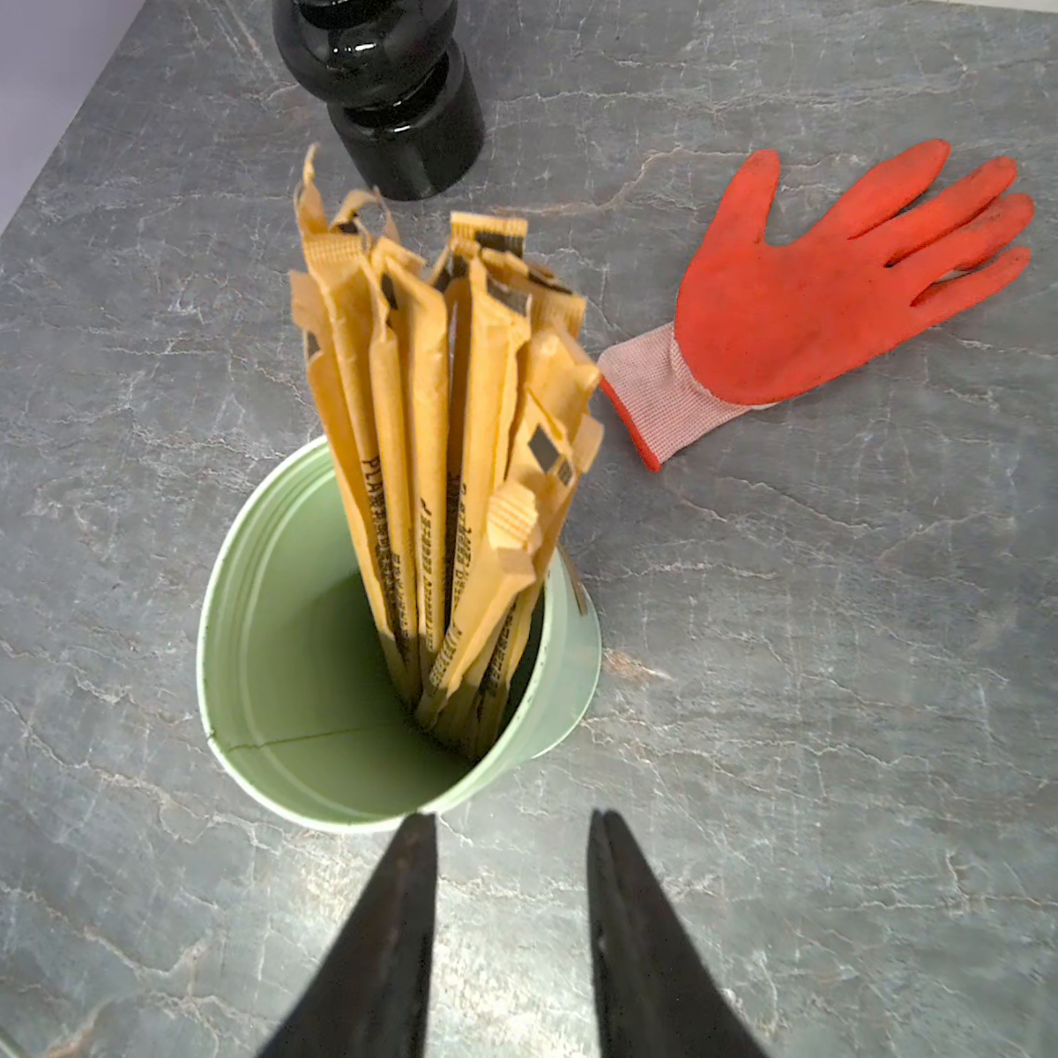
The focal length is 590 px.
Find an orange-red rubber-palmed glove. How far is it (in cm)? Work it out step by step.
Pixel: (818, 294)
Edge pixels: (749, 157), (856, 367)
Apparent span = sqrt((856 - 749)^2 + (367 - 157)^2) = 236 px
True span ≈ 13.0 cm
Depth = focal length * true span / apparent span = 590 * 13.0 / 236 = 32.5 cm
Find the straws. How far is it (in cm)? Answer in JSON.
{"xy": [442, 440], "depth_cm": 13.2}
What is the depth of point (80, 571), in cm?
37.8
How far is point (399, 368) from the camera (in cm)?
12.0
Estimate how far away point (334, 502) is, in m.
0.199
